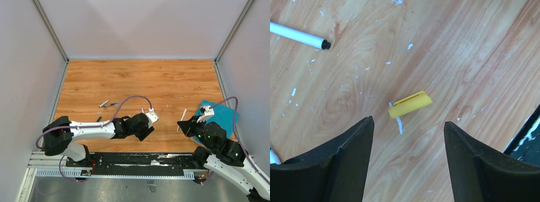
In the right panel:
The overall length of the short yellow tube at (411, 104) works out to 4.1 cm.
Measured across, the short yellow tube at (411, 104) comes to 1.5 cm.
The depth of the short yellow tube at (411, 104) is 19.5 cm.
